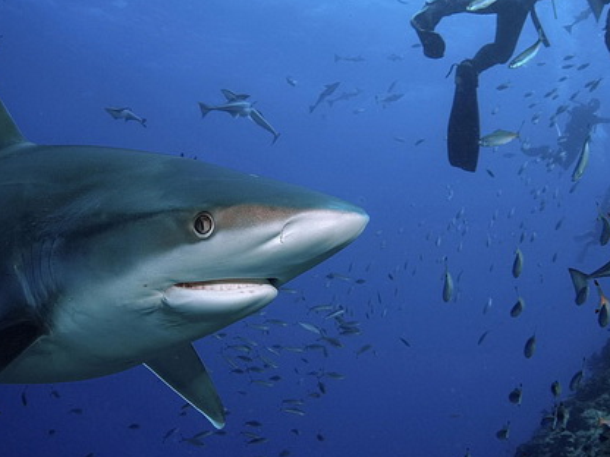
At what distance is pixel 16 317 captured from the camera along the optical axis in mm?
2092

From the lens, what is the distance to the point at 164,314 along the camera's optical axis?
1.95 meters

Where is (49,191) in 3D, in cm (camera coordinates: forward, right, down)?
(230, -116, -17)

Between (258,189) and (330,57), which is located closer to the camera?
(258,189)

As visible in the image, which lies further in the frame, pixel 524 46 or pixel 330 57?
pixel 330 57

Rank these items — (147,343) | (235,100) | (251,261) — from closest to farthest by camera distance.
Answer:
1. (251,261)
2. (147,343)
3. (235,100)

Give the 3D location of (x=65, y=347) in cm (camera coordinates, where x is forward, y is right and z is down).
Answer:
(220, -102, 51)

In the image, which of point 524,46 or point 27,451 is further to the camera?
point 27,451

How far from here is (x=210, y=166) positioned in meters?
2.38

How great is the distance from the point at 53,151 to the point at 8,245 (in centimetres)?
71

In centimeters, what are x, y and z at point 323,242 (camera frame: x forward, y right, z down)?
(170, 5, 4)

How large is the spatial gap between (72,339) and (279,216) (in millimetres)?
1113

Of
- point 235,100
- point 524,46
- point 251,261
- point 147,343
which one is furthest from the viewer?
point 524,46

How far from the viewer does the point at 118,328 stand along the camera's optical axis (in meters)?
2.04

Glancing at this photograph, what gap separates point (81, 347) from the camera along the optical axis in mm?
2185

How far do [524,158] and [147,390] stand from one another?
5503 cm

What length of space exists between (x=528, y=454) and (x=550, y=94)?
13555 mm

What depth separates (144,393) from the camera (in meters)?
49.9

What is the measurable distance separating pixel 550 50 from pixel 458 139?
3988 cm

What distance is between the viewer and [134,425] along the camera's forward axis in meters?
13.2

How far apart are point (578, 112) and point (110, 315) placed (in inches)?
1085

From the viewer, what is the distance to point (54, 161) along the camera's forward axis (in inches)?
99.4

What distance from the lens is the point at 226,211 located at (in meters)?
1.73
